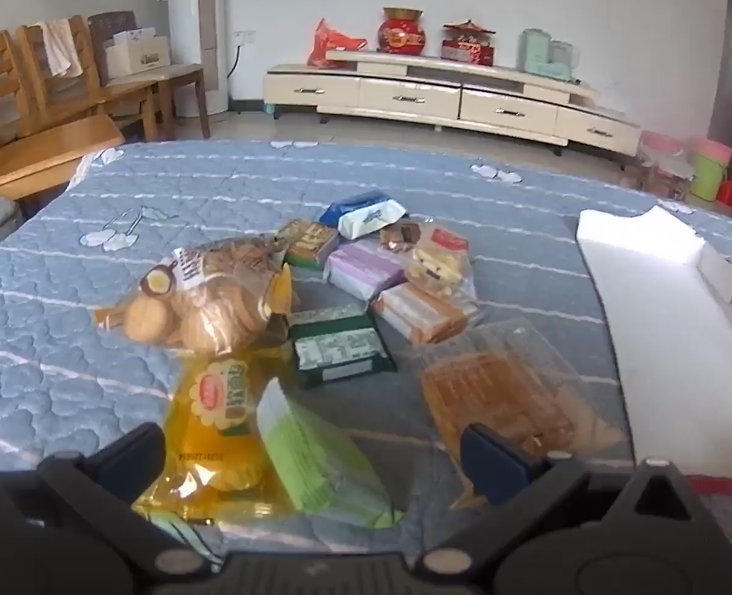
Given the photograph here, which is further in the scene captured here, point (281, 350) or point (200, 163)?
point (200, 163)

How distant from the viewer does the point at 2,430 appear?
7.40 inches

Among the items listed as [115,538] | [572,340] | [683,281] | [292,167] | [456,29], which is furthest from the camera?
[456,29]

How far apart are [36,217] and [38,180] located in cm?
49.3

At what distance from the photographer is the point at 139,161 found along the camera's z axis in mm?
540

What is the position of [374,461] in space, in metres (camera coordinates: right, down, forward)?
(0.005, 0.077, 0.206)

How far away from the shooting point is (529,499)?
0.076 metres

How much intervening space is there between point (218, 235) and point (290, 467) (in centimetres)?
27.0

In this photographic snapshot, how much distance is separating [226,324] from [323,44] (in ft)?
8.796

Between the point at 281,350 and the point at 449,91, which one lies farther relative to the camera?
the point at 449,91

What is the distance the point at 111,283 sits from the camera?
311 millimetres

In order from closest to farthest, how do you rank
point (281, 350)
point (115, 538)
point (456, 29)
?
point (115, 538)
point (281, 350)
point (456, 29)

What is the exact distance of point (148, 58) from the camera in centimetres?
185.3

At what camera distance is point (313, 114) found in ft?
8.679

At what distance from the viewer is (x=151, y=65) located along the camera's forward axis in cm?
188.3

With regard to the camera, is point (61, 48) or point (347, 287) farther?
point (61, 48)

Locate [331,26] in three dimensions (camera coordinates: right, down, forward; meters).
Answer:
(-0.160, -1.602, 2.359)

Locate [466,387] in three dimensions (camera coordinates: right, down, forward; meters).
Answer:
(0.048, 0.042, 0.209)

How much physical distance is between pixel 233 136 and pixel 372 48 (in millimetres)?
977

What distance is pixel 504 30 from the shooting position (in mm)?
2219

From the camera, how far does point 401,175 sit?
0.513 metres

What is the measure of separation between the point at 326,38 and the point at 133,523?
2813 millimetres

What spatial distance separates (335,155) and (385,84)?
204.7 centimetres
